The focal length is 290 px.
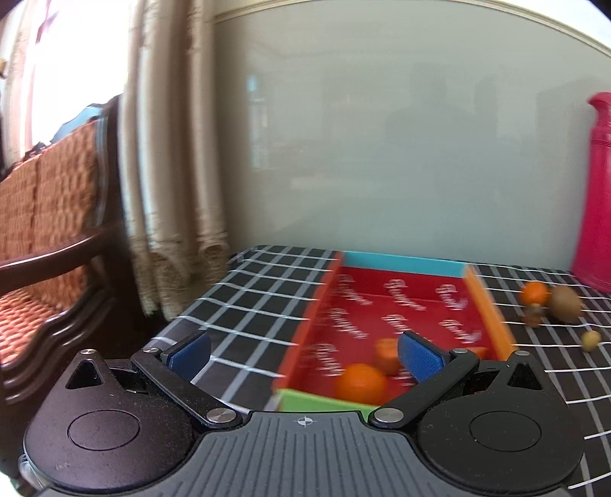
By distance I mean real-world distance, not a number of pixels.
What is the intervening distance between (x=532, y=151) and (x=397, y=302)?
421 millimetres

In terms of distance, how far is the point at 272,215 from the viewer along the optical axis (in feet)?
1.978

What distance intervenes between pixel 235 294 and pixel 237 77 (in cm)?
46.5

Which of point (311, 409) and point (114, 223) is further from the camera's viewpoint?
point (114, 223)

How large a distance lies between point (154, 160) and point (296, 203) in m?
0.299

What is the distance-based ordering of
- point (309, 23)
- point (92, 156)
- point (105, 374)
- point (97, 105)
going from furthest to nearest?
point (97, 105), point (92, 156), point (309, 23), point (105, 374)

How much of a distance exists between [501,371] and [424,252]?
0.495 meters

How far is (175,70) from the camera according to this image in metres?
0.426

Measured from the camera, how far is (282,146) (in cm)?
54.2

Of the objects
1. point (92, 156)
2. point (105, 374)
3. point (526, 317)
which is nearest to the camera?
point (105, 374)

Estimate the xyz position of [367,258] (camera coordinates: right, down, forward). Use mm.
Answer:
(80, -7, 357)

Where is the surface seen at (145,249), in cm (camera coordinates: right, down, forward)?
(-32.2, -3.0, 51.5)

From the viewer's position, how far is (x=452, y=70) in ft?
1.269

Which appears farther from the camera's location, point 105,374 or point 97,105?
point 97,105

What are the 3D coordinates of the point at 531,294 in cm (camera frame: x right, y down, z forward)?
(30.6, 4.1, 29.3)

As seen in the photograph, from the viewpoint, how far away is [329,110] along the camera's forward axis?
1.607ft

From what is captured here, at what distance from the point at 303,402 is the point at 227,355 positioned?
0.140 metres

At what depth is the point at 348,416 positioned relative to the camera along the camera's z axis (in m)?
0.061

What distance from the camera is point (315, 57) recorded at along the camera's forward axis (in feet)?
1.488

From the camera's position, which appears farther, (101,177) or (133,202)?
(101,177)

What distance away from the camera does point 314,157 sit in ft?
1.747

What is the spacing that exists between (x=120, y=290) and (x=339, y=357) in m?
0.571

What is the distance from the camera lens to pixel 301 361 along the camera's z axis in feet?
0.658
